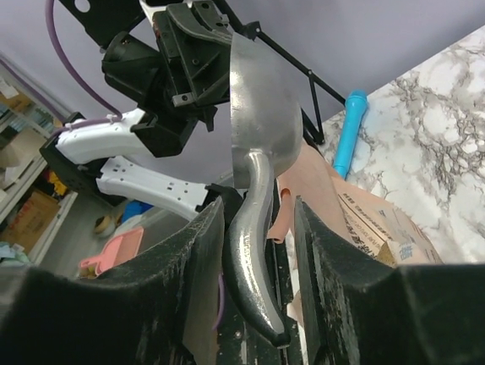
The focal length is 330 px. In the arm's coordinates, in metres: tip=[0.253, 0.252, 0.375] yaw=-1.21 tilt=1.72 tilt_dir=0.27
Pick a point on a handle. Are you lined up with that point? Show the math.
Handle: pixel (254, 213)
Where the gripper would land, going straight down: (259, 207)
Gap right in the image ≈ 0.002 m
Gap up in the image ≈ -0.011 m
Image right, in the arm's axes = (cos(yaw), sin(yaw)) = (cos(-1.21), sin(-1.21)) = (0.353, -0.936)
Image up, in the arm's axes = (-sin(yaw), cos(yaw)) = (0.936, 0.353)
Move = gap right × image right + gap up × image up = 0.002 × (0.353, -0.936) + (-0.011) × (0.936, 0.353) = (-0.010, -0.006) m
Goal = tip + move = (0.253, 0.252) + (-0.010, -0.006) = (0.243, 0.246) m
Length of the move = √((-0.010)² + (-0.006)²) = 0.012 m
Lined up (within 0.02 m)? 0.012 < 0.02, so yes
